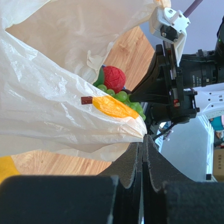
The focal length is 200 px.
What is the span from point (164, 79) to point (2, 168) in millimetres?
273

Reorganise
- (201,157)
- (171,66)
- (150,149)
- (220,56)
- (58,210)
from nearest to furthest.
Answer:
(58,210)
(150,149)
(220,56)
(171,66)
(201,157)

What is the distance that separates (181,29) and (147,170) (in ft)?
0.76

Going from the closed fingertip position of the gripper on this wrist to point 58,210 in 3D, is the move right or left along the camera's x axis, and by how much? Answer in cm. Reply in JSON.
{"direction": "left", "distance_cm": 3.1}

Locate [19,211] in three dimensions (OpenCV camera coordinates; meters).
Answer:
(-0.014, 0.015, 0.033)

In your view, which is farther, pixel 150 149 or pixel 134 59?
pixel 134 59

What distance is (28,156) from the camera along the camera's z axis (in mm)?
346

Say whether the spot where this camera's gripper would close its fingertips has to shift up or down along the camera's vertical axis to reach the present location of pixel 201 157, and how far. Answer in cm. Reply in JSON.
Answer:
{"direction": "down", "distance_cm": 18.5}

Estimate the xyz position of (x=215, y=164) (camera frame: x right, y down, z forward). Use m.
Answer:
(1.638, 0.842, 2.971)

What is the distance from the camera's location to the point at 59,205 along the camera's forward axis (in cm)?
3.2

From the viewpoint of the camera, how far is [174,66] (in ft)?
0.95

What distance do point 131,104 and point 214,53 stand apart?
176 mm

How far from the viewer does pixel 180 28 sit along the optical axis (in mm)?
256

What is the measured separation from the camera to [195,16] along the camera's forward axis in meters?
0.66

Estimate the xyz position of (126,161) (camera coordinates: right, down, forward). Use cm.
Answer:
(0.7, 2.3, 9.4)

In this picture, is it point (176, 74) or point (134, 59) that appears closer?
point (176, 74)

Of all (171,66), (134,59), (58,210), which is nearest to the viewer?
(58,210)

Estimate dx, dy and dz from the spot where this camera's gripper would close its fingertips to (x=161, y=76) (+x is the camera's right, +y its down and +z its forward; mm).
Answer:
(58, -79, 175)

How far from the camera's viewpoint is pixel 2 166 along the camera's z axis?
0.31 m

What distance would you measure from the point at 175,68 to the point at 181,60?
32mm

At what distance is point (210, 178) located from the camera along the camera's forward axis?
85.3cm

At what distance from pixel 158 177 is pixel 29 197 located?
5.3 centimetres

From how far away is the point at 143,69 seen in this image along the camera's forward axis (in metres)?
0.66

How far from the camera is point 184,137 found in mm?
778

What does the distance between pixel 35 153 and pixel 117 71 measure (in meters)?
0.23

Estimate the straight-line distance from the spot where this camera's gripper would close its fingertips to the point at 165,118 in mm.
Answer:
454
